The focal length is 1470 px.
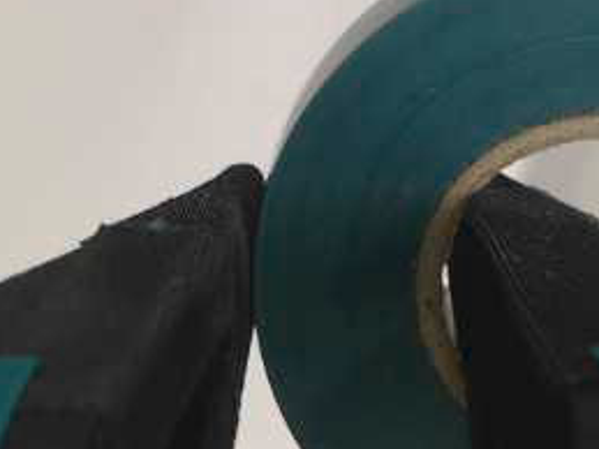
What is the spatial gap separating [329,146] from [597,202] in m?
0.264

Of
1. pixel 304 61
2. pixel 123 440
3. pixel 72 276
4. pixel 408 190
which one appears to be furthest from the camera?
pixel 304 61

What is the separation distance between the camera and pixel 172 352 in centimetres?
11.2

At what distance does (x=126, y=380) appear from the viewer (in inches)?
3.97

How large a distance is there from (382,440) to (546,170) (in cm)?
26.5

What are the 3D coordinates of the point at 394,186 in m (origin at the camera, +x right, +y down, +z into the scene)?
(0.009, -0.004, 0.144)

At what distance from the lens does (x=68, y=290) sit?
118mm

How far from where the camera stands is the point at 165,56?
1.342 ft

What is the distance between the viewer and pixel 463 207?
14.8 centimetres

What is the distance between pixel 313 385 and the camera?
0.152 meters

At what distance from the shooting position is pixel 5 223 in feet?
1.353

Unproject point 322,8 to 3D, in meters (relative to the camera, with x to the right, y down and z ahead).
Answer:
(0.006, -0.060, 0.407)

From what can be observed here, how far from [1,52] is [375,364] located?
0.281 metres

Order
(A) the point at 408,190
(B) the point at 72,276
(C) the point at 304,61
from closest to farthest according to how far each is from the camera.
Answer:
1. (B) the point at 72,276
2. (A) the point at 408,190
3. (C) the point at 304,61

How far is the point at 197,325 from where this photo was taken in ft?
0.397

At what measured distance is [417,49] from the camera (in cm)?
13.9

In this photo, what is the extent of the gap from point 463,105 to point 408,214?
0.041 ft

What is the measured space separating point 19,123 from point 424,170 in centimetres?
28.3

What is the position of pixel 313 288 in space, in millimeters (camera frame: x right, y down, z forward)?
(1, 6, 149)

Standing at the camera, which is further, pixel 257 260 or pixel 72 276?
pixel 257 260

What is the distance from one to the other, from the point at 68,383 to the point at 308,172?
0.165 ft

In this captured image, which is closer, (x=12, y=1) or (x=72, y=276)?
(x=72, y=276)

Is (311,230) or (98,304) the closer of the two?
(98,304)
